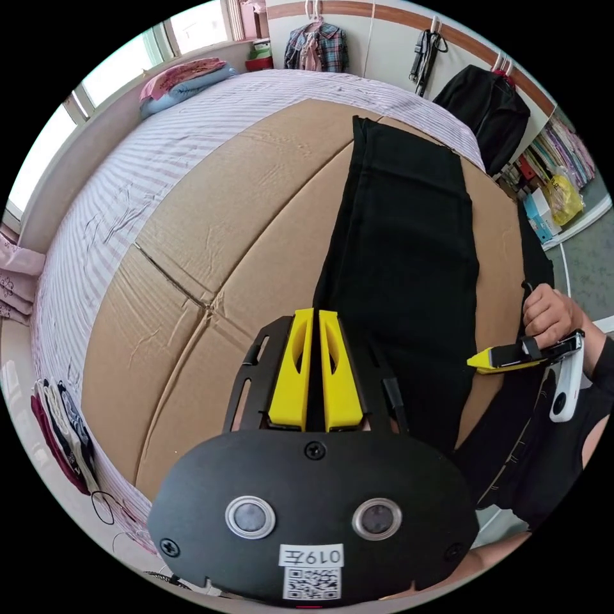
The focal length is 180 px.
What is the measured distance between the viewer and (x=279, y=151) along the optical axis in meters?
0.30

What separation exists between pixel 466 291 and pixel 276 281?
31.2 centimetres

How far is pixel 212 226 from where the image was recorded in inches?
10.48

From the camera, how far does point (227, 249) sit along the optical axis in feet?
0.85

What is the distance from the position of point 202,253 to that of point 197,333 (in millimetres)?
131

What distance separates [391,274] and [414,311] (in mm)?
64

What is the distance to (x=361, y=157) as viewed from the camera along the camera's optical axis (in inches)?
11.22

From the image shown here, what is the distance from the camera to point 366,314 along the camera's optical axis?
0.765ft

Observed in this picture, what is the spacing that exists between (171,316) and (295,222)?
25.3 centimetres

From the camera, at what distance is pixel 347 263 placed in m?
0.25

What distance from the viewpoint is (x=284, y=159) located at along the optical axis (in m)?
0.29

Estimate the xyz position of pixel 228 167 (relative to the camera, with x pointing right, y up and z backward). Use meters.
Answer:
(-0.181, 0.310, -0.291)

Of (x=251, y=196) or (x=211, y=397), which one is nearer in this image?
(x=211, y=397)

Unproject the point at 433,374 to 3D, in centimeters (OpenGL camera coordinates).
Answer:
(17.4, -9.0, -21.3)

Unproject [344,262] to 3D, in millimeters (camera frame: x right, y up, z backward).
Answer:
(46, 68, -246)

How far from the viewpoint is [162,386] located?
22.4 centimetres

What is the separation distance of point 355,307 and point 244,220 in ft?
0.75

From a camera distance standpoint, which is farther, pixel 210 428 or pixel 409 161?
pixel 409 161

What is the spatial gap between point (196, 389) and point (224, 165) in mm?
447

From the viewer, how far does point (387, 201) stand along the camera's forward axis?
26.2 centimetres
